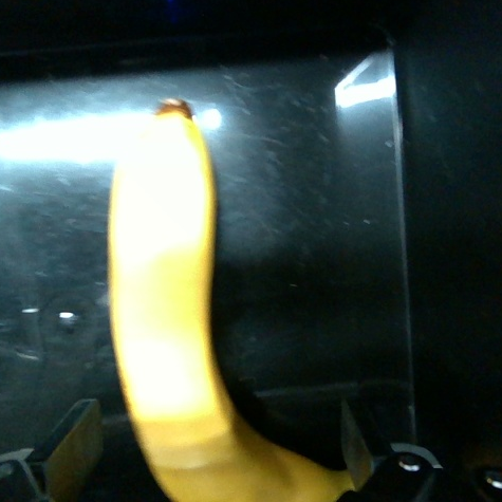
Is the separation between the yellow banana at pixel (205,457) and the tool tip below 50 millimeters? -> Yes.
